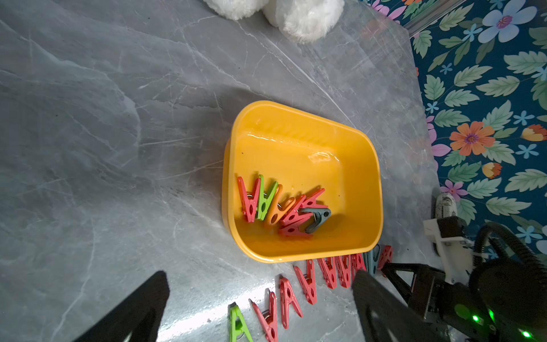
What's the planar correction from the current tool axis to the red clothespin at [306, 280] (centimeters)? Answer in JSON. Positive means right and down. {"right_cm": 6.1, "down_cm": 16.9}
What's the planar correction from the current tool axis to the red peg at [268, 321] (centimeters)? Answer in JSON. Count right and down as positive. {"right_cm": 0.5, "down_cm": 17.8}
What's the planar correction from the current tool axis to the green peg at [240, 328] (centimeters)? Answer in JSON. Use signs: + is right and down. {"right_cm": -2.8, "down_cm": 16.5}
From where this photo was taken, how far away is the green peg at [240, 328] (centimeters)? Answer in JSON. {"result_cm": 22.2}
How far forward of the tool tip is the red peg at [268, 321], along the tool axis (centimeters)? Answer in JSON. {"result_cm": 7.3}
